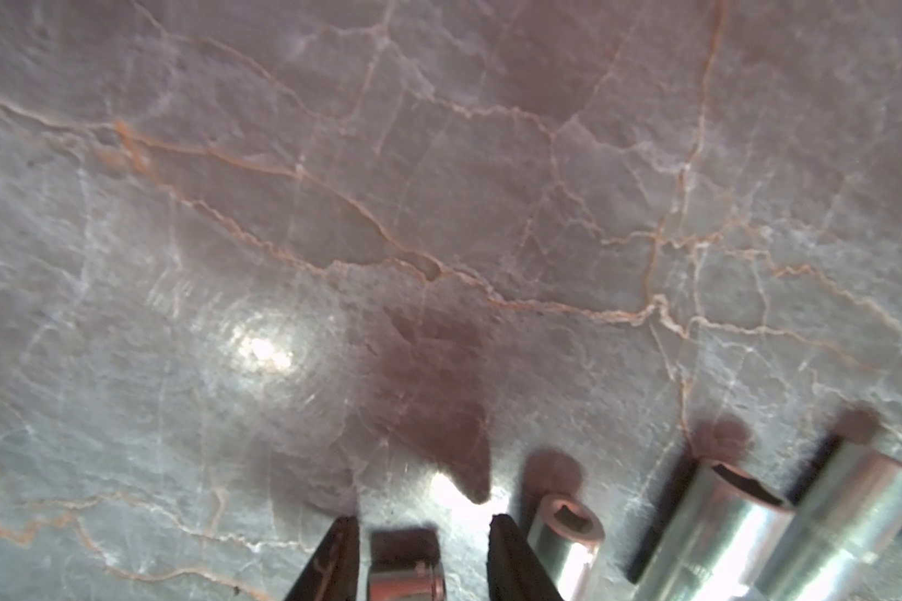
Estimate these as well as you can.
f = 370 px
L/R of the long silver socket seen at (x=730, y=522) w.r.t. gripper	right
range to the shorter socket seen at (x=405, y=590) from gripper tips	1.6cm
